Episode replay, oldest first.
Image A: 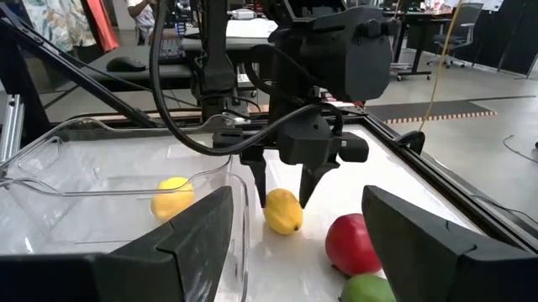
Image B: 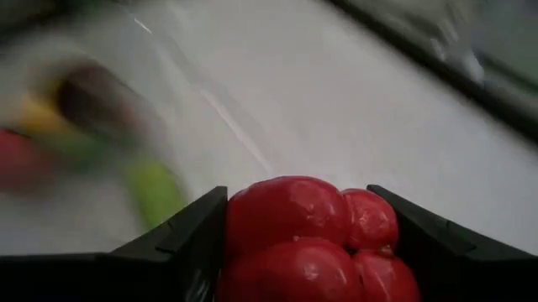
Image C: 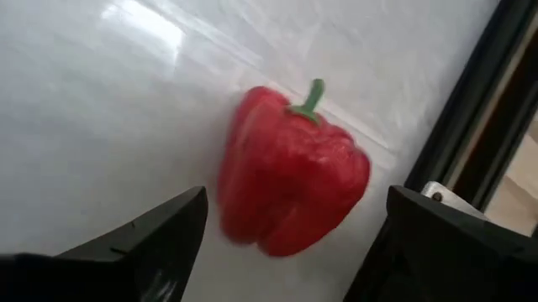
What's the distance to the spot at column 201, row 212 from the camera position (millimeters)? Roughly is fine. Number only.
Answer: 99
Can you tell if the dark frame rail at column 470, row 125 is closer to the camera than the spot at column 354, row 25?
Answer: Nope
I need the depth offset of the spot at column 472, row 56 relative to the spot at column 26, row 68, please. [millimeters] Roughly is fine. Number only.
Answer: 91
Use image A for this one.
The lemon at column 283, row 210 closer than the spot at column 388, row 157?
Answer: Yep
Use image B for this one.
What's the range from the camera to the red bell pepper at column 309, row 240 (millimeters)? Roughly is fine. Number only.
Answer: 73
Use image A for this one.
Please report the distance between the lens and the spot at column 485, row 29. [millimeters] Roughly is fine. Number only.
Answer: 4407
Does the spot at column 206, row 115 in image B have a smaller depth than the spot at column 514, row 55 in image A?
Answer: Yep
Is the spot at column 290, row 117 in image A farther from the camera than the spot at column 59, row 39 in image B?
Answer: Nope
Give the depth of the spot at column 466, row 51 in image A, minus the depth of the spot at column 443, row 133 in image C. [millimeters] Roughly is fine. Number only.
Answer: 4494
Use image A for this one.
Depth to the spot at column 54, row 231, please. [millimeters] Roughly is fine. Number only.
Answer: 360
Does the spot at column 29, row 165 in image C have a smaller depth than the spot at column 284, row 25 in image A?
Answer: Yep
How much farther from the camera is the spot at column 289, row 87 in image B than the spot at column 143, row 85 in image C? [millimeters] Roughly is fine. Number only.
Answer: 194
